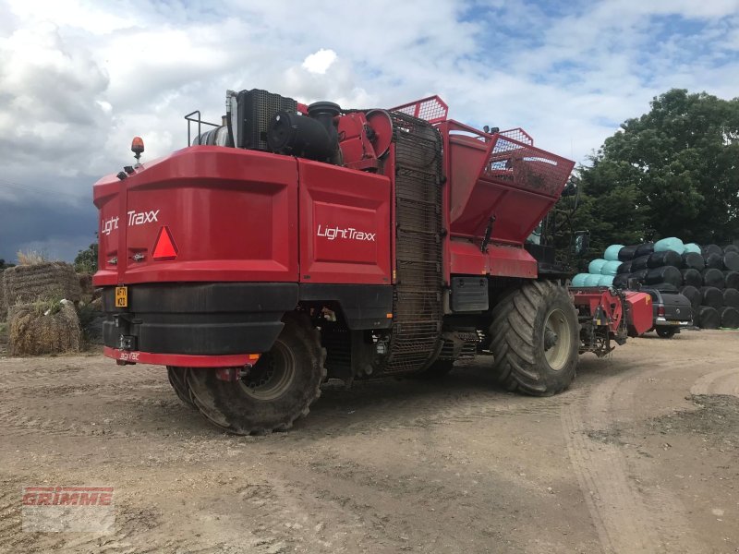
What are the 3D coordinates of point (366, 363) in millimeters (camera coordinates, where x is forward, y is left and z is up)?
(5789, 32, -857)

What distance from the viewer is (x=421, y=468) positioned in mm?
4281

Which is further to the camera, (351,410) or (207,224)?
(351,410)

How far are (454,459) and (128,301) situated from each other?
2.95 meters

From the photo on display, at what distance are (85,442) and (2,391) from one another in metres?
3.09

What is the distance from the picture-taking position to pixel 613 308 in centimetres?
923

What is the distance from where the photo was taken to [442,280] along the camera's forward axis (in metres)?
6.21

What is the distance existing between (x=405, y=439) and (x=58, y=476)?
2.64 m

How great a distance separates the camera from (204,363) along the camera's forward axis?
4.44 metres

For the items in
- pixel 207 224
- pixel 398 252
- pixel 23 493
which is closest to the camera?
pixel 23 493

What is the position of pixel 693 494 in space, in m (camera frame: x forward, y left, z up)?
(3.87, -2.15, -1.44)

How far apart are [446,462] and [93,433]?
3.03 metres

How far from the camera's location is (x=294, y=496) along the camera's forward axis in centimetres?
368

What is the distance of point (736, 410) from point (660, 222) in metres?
24.8

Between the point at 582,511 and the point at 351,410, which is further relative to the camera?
the point at 351,410

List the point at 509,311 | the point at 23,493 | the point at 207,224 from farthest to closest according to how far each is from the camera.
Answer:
the point at 509,311 > the point at 207,224 > the point at 23,493

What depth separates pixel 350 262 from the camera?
206 inches

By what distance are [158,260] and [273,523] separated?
7.62 feet

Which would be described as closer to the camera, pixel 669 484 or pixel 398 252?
pixel 669 484

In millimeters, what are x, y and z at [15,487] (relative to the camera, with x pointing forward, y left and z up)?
(3688, 2240, -1329)

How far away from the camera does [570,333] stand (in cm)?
776

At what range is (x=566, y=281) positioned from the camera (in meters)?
8.63

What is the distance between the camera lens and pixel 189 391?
492 centimetres
